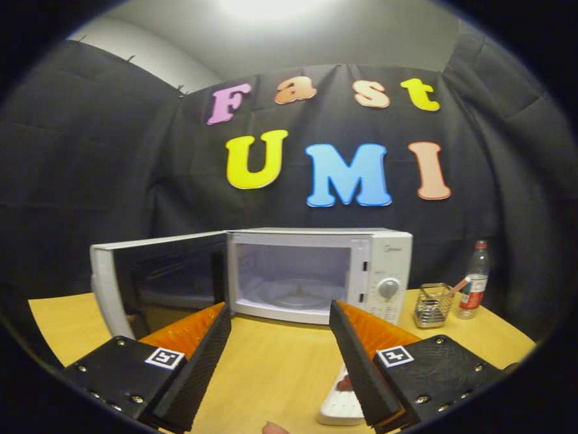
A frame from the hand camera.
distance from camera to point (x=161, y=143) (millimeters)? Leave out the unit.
1033
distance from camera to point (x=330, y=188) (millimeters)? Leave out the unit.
813
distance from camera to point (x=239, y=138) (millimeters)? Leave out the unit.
956
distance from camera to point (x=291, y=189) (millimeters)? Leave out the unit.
850
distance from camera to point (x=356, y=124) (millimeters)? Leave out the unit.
827
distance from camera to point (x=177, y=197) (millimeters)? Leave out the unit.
989
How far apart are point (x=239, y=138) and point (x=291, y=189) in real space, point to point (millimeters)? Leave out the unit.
418
